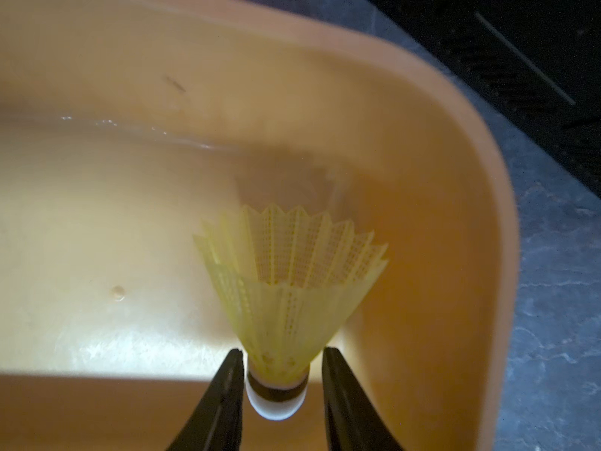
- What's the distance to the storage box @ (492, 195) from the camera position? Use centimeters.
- That's 6.6 cm.
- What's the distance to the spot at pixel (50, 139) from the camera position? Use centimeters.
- That's 9.5 cm.
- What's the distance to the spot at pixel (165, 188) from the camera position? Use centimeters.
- That's 10.6 cm.
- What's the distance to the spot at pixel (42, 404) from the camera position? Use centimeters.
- That's 10.3 cm.
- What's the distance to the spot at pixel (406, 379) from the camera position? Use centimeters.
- That's 9.5 cm.
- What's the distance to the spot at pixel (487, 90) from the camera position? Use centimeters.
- That's 13.3 cm.
